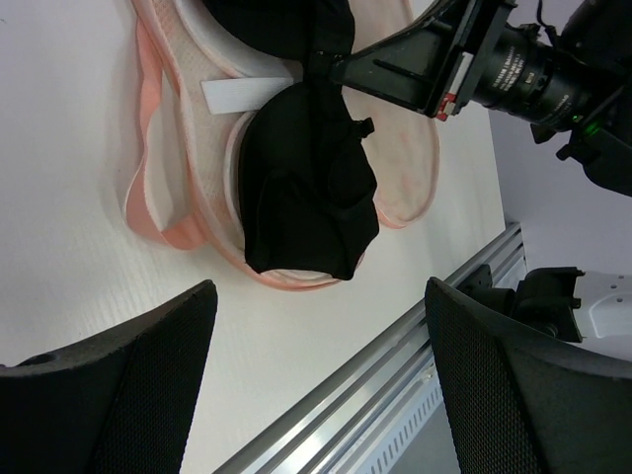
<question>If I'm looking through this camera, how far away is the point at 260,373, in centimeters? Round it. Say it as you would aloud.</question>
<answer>Thirty centimetres</answer>
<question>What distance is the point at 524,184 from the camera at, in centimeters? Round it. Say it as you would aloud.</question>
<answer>Seventy-three centimetres</answer>
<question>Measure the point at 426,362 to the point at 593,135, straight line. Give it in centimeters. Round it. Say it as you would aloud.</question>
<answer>Thirty-one centimetres</answer>
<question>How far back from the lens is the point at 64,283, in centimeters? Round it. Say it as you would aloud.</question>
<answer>Twenty-one centimetres</answer>
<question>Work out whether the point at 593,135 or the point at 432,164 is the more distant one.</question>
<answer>The point at 432,164</answer>
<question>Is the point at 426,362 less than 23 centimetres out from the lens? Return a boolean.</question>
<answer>False</answer>
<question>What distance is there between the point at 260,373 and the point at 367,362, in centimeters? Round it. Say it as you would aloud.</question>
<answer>Fourteen centimetres</answer>
